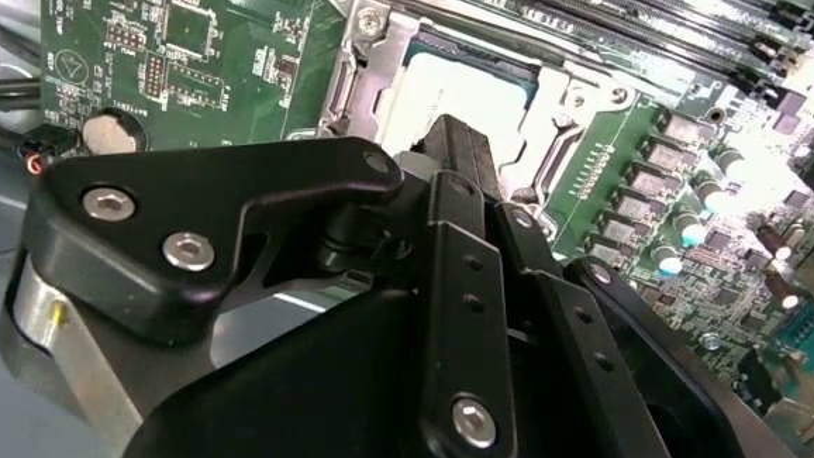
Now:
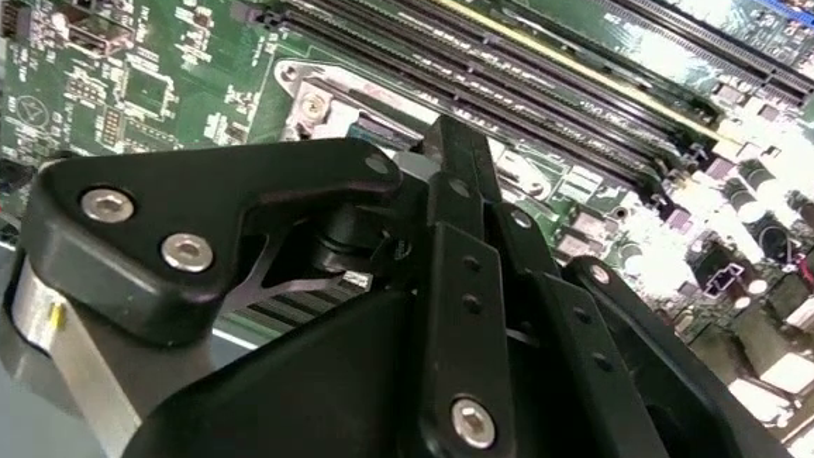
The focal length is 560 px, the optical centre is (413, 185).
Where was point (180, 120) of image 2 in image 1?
[226, 59]
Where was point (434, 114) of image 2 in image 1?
[499, 20]
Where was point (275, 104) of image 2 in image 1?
[327, 28]
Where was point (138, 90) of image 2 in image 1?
[180, 30]
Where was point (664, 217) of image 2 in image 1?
[773, 105]
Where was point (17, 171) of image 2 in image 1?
[61, 134]
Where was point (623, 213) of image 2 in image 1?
[718, 115]
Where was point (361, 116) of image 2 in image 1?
[421, 28]
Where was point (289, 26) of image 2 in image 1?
out of view
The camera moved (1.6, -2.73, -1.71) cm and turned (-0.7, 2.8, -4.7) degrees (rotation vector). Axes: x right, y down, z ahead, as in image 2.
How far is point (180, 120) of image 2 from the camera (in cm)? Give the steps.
Match in image 1: (226, 59)
Lens distortion: small
With the camera's turn undone = (226, 59) rotated by (0.7, -2.8, 4.7) degrees = (206, 33)
Parallax in y = 33 − 120 = -87 px
Pixels from centre = 33 − 185 = -152 px
Depth = (focal length × move down − pixels from centre × move ahead) / parallax = (560 × (-2.73) − (-152) × (-1.71)) / (-87) = (-1528.8 − 259.92) / (-87) = -1788.72 / (-87) = 20.6 cm
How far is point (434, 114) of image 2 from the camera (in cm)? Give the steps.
Match in image 1: (499, 20)
Lens distortion: small
With the camera's turn undone = (499, 20) rotated by (0.7, -2.8, 4.7) degrees = (485, 20)
Parallax in y = 20 − 114 = -94 px
Pixels from centre = 20 − 185 = -165 px
Depth = (focal length × move down − pixels from centre × move ahead) / parallax = (560 × (-2.73) − (-165) × (-1.71)) / (-94) = (-1528.8 − 282.15) / (-94) = -1810.95 / (-94) = 19.3 cm
